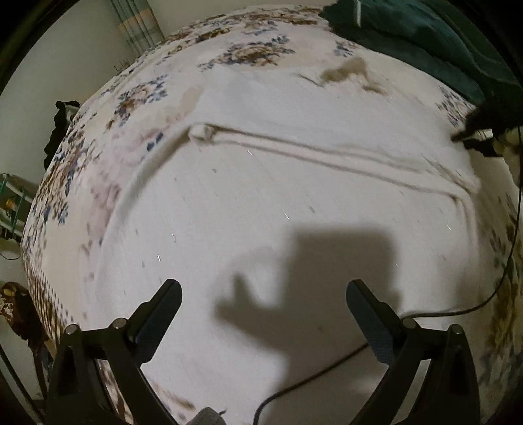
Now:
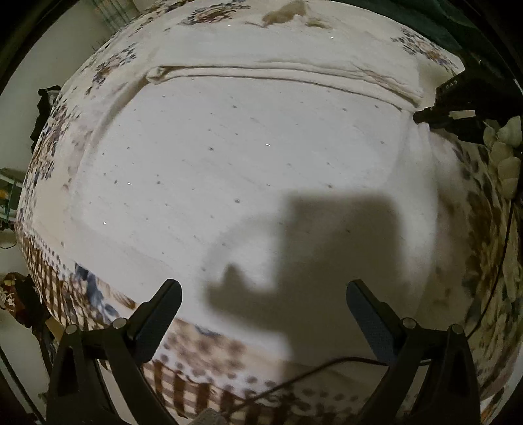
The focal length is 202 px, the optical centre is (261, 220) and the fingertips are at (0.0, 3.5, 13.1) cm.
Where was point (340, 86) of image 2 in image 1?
[412, 183]
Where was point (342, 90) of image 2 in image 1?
[412, 187]
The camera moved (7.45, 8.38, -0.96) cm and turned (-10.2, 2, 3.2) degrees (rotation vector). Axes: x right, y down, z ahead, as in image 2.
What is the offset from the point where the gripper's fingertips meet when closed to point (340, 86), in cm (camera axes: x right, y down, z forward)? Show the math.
Same point in image 1: (412, 183)
Lens distortion: too large to triangulate
Depth ≈ 19.4 cm
Right of the camera ≈ 9.8 cm
Down from the camera ≈ -16.5 cm
Offset = (right, down, depth) − fingertips = (9.8, -16.5, 19.4) − (0.0, 3.5, 13.1) = (9.8, -20.0, 6.3) cm
If I closed now, would that point be between the fingertips? no
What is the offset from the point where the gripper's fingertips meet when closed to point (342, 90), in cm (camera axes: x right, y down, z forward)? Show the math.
Same point in image 1: (412, 187)
Lens distortion: too large to triangulate
Depth ≈ 19.6 cm
Right of the camera ≈ 10.0 cm
Down from the camera ≈ -16.1 cm
Offset = (right, down, depth) − fingertips = (10.0, -16.1, 19.6) − (0.0, 3.5, 13.1) = (10.0, -19.6, 6.5) cm
If I closed now, would that point be between the fingertips? no
